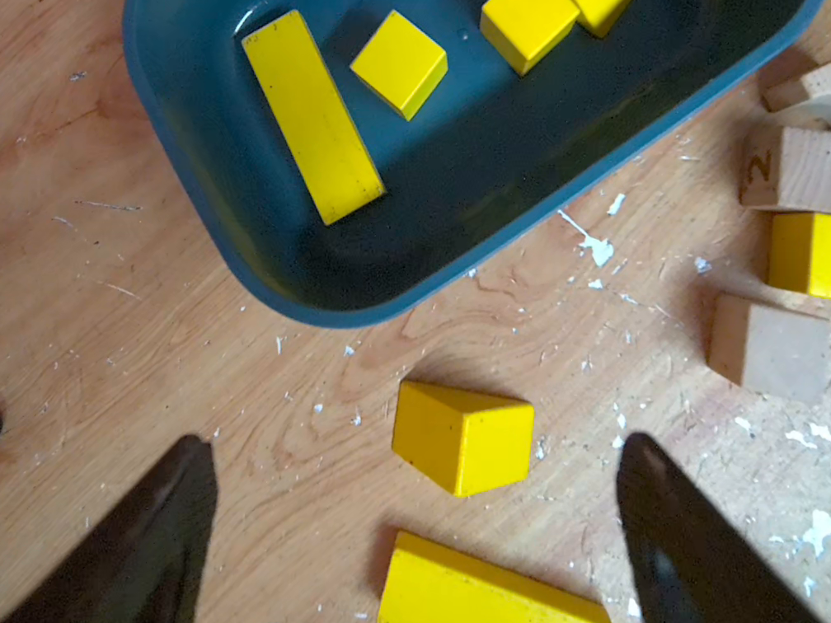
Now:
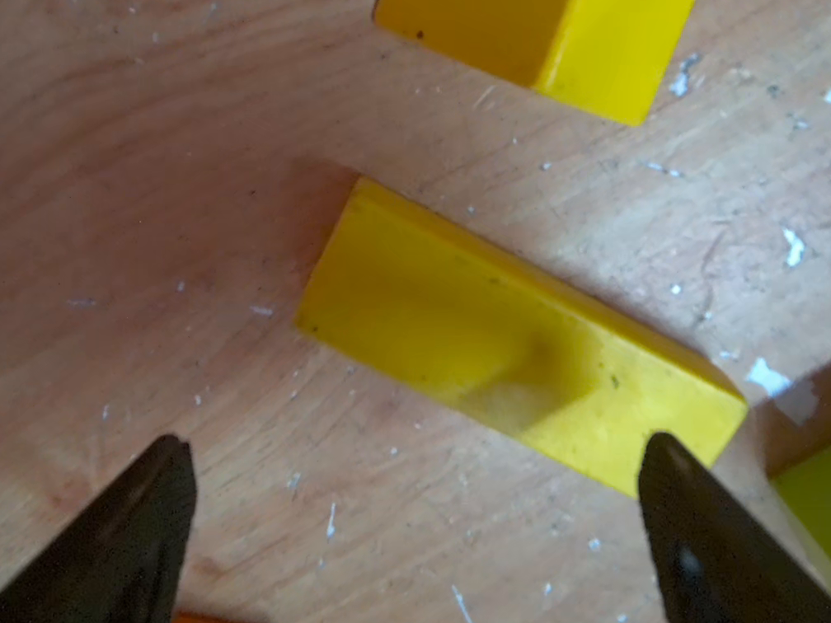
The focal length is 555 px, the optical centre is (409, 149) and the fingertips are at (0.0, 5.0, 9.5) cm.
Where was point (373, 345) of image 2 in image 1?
out of view
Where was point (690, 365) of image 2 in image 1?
[580, 612]
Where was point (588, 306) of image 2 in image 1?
[521, 586]
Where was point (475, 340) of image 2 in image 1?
[464, 619]
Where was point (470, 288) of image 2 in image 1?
[456, 588]
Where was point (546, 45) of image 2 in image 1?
[455, 475]
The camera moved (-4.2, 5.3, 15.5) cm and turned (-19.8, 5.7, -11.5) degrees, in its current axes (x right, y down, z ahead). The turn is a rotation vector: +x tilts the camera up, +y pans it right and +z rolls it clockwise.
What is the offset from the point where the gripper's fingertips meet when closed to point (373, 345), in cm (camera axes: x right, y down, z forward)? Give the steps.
In image 1: out of view, so can't triangulate
Depth by eye ≈ 10.9 cm
Right of the camera ≈ -0.7 cm
Down from the camera ≈ 3.6 cm
Offset = (right, down, depth) − fingertips = (-0.7, 3.6, 10.9) − (0.0, 5.0, 9.5) = (-0.7, -1.4, 1.4) cm
Is that point where the fingertips would close? no
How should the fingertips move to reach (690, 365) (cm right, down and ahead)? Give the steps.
In image 1: (580, 612)
Lens distortion: small
With the camera's turn undone = (580, 612) rotated by (19.8, -5.7, 11.5) degrees = (436, 361)
Disparity in x = 436 − 690 = -254 px
Pixels from centre = 436 − 409 = 27 px
Depth = (focal length × move right − pixels from centre × move ahead) / disparity = (555 × (-4.2) − 27 × 15.5) / (-254) = (-2331 − 418.5) / (-254) = -2749.5 / (-254) = 10.8 cm
Right of the camera ≈ 5.5 cm
Down from the camera ≈ 4.0 cm
Offset = (right, down, depth) − fingertips = (5.5, 4.0, 10.8) − (0.0, 5.0, 9.5) = (5.5, -1.0, 1.3) cm
Is that point where the fingertips would close? no
